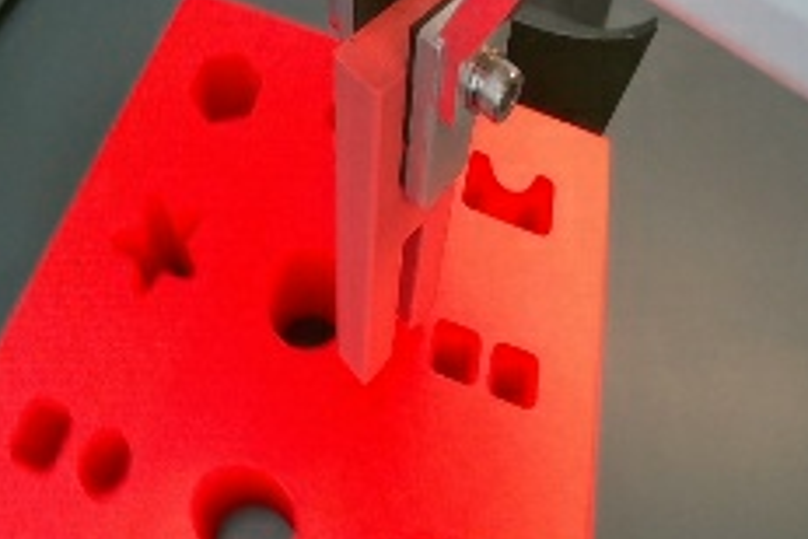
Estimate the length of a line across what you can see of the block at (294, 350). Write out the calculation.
Actual size ≈ 23.8 cm
Edges: (1, 336), (598, 365)
Size in pixels = √((598 - 1)² + (365 - 336)²) = 598 px
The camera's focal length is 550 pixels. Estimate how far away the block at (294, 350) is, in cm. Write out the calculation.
Distance = focal length × actual size / size in pixels = 550 × 23.8 / 598 = 21.9 cm
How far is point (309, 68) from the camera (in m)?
0.28
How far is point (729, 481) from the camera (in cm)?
26.4
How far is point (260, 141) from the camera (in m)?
0.26
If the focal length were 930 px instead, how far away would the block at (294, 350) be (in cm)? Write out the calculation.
Distance = focal length × actual size / size in pixels = 930 × 23.8 / 598 = 37.0 cm
